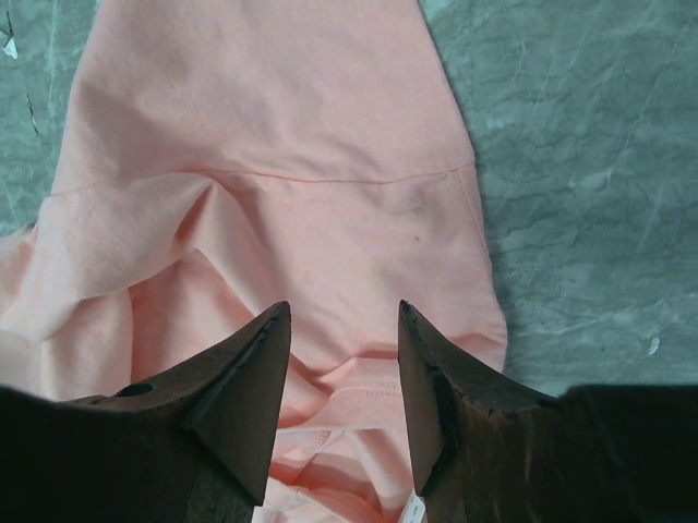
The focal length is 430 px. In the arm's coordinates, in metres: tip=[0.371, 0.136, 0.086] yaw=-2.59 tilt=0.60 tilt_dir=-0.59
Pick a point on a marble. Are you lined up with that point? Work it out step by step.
Marble: pixel (575, 92)
Spot straight below the gripper: (388, 250)
Gap right in the picture ≈ 0.076 m
Gap up in the picture ≈ 0.073 m
Picture right, in the arm's axes = (cos(yaw), sin(yaw)) = (cos(-2.59), sin(-2.59)) = (-0.852, -0.524)
Picture up, in the arm's axes = (-sin(yaw), cos(yaw)) = (0.524, -0.852)
Move = gap right × picture right + gap up × picture up = 0.076 × (-0.852, -0.524) + 0.073 × (0.524, -0.852) = (-0.026, -0.102) m
New position = tip + move = (0.371, 0.136) + (-0.026, -0.102) = (0.345, 0.034) m
Distance to move = √((-0.026)² + (-0.102)²) = 0.105 m
Lined up (within 0.02 m)? 0.105 ≥ 0.02, so no
